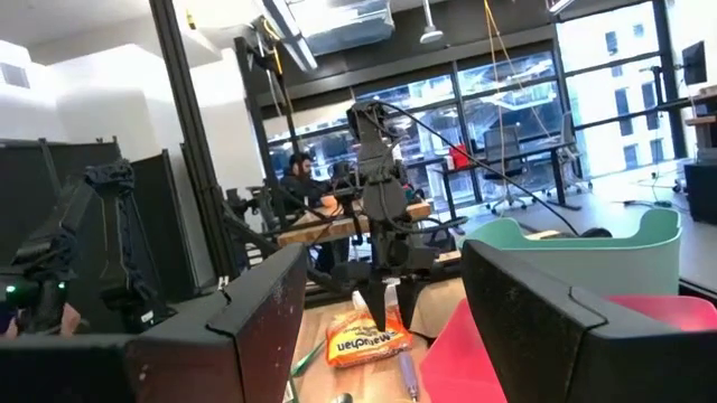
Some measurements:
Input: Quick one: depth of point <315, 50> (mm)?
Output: 4107 mm
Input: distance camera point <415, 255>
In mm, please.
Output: 523 mm
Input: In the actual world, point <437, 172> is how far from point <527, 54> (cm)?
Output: 166 cm
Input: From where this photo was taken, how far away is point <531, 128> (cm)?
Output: 418 cm
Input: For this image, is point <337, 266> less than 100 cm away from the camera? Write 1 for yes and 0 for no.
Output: 1
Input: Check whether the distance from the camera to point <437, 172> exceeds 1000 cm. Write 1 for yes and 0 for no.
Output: 0
